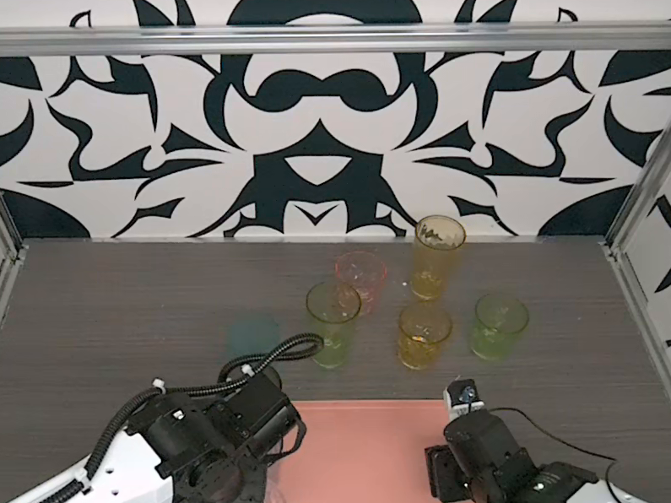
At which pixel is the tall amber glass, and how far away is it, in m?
(435, 257), 1.118 m
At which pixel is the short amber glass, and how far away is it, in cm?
(421, 334), 107.8 cm
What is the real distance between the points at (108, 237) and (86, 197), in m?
0.111
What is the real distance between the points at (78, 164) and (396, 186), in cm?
58.5
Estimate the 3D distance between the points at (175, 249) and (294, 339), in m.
0.673
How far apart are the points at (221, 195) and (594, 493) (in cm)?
82.8
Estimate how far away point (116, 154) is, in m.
1.145
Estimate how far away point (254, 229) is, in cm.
126.5
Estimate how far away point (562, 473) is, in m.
0.646
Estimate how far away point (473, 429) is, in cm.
67.5
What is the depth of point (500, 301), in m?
1.051
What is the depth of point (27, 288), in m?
1.219
